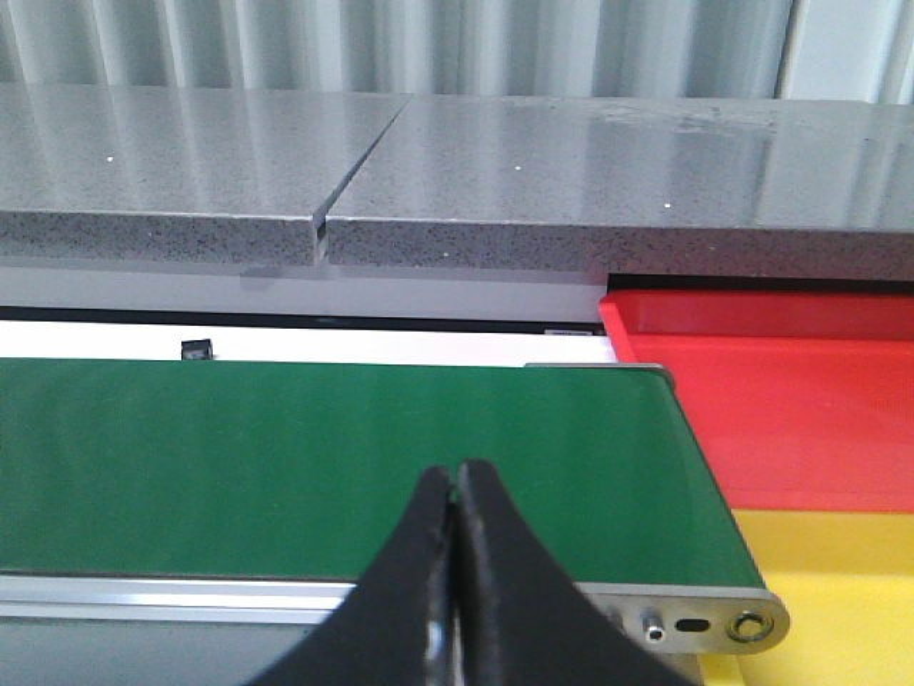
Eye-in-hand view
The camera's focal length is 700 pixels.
From the camera's view, relative to the green belt at pixel (x=286, y=458), the red tray at pixel (x=771, y=415) is on the right.
In this shot, the vertical image direction of the green belt at pixel (x=286, y=458) with respect to the yellow tray at pixel (x=843, y=586) is up.
The yellow tray at pixel (x=843, y=586) is the target; the vertical direction the red tray at pixel (x=771, y=415) needs to travel in the image is down.
Horizontal side of the fingertips where the yellow tray at pixel (x=843, y=586) appears: right
toward the green belt at pixel (x=286, y=458), the camera-relative depth direction for the red tray at pixel (x=771, y=415): closer
